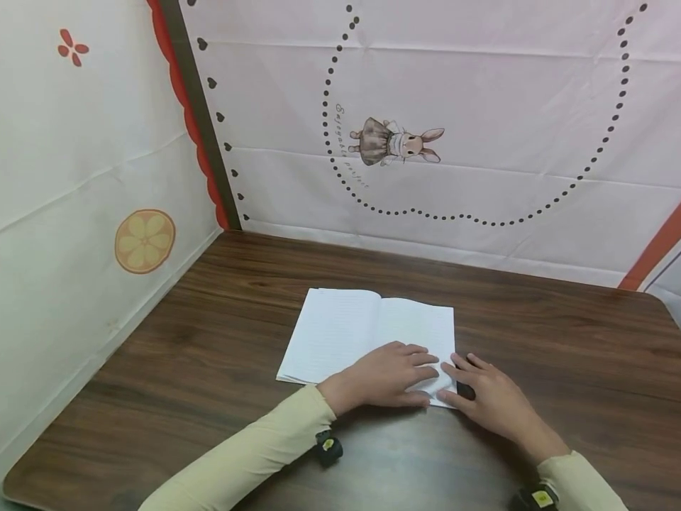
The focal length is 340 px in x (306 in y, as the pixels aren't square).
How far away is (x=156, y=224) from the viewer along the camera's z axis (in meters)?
0.637

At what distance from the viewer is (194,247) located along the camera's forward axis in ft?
2.478

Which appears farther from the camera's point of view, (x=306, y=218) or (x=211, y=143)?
(x=306, y=218)

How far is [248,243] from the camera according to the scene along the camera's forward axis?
0.814m

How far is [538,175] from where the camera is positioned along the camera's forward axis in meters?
0.591

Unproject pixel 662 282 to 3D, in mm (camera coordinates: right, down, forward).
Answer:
(647, 60, 637)

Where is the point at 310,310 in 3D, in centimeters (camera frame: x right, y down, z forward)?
(-5.6, 11.4, 63.8)

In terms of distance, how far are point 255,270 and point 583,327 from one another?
658 millimetres

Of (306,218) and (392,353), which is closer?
(392,353)

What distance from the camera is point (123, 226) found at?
1.888 ft

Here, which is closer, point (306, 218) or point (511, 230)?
point (511, 230)

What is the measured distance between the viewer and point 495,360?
0.559 meters

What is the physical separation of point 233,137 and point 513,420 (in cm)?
70.3

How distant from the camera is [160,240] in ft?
2.150

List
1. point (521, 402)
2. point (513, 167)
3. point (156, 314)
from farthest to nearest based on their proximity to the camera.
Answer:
point (156, 314) → point (513, 167) → point (521, 402)

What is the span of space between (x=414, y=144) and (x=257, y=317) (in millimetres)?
463

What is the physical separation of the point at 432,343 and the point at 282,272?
1.135 ft

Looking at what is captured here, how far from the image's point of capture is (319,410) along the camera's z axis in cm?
41.0

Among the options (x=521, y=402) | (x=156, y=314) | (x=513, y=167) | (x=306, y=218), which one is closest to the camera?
(x=521, y=402)

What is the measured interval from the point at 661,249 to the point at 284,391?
0.752 m

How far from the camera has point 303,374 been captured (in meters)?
0.541

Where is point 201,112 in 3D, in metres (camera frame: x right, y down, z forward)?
(-0.262, -0.298, 0.648)

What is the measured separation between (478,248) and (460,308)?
0.166m
